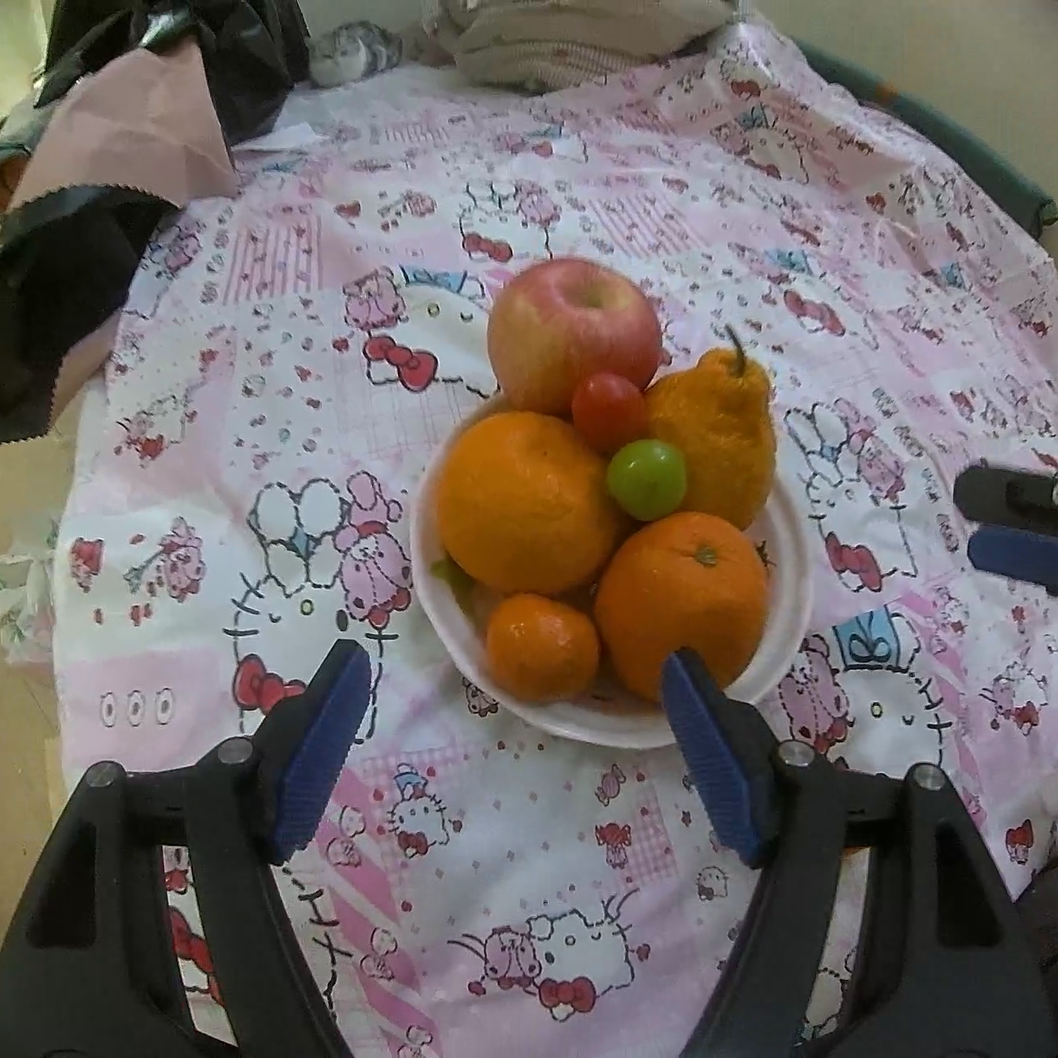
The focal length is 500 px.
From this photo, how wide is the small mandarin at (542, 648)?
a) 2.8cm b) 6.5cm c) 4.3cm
c)
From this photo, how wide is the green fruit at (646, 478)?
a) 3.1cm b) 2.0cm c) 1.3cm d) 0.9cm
a)
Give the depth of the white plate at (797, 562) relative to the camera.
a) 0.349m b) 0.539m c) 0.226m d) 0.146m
c)
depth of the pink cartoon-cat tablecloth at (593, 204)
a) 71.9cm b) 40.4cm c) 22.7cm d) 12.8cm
b)
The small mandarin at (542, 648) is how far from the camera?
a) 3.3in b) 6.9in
b)
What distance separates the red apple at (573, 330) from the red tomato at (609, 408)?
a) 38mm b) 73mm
a)
